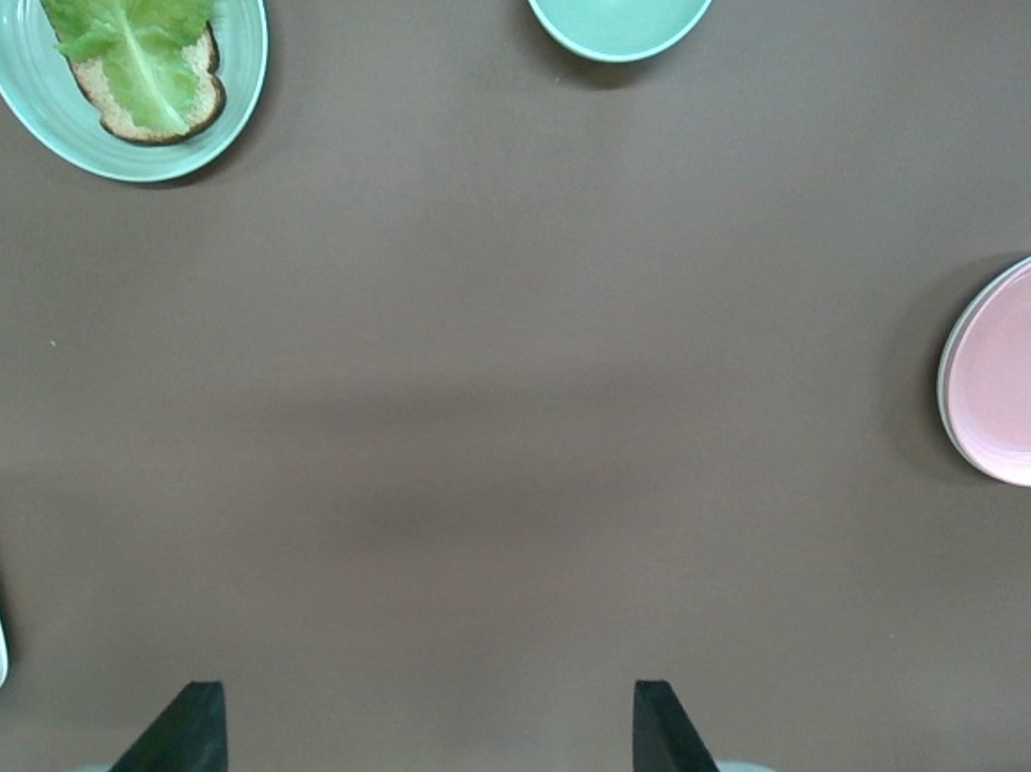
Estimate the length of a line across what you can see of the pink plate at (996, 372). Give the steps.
Actual size ≈ 15.8 cm
Edges: (989, 285), (989, 476)
Size in the image = 476 − 285 = 191 px
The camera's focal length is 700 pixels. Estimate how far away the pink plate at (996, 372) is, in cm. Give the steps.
Distance from the camera = focal length × actual size / size in the image = 700 × 15.8 / 191 = 57.9 cm
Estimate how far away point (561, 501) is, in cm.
59.7
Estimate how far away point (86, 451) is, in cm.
58.2
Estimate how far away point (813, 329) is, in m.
0.559
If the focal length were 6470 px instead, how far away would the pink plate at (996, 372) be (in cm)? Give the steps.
Distance from the camera = focal length × actual size / size in the image = 6470 × 15.8 / 191 = 535.2 cm
